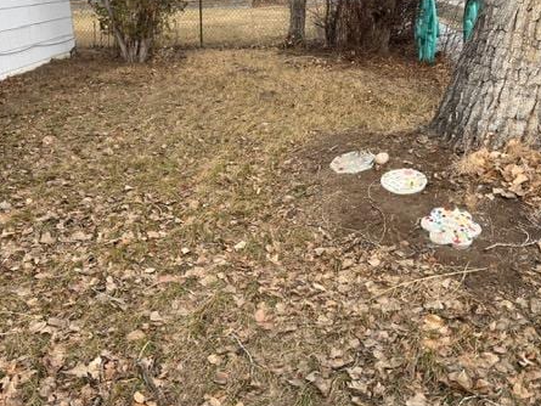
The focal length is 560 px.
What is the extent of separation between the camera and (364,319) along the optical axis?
2982 mm

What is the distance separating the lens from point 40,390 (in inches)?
98.5

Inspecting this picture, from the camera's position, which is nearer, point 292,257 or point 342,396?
point 342,396

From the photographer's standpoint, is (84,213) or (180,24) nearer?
(84,213)

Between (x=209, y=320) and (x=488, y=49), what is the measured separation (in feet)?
8.74

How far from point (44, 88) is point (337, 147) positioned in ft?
14.7

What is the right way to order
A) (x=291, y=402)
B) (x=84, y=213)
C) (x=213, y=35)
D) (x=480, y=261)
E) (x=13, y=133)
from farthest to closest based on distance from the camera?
(x=213, y=35)
(x=13, y=133)
(x=84, y=213)
(x=480, y=261)
(x=291, y=402)

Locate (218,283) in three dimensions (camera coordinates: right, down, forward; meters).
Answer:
(-0.31, 0.47, 3.27)

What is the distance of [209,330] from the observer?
9.54 ft

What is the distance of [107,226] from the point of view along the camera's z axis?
3.81m

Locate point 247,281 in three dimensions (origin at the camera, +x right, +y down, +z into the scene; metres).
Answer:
(-0.14, 0.46, 3.29)

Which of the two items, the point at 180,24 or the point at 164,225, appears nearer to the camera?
the point at 164,225

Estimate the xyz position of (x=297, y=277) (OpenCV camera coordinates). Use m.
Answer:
(0.15, 0.44, 3.32)

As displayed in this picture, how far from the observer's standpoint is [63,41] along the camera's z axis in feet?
30.7

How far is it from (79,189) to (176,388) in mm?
2290

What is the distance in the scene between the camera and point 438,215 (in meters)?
3.58

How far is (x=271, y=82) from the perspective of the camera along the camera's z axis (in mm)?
7707

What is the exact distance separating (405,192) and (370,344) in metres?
1.34

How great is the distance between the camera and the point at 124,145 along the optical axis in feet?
17.3

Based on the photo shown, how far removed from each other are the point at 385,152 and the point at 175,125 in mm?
2458

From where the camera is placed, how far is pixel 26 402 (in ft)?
8.00

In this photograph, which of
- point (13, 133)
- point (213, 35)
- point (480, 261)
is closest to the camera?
point (480, 261)

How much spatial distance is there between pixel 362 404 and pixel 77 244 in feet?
6.85
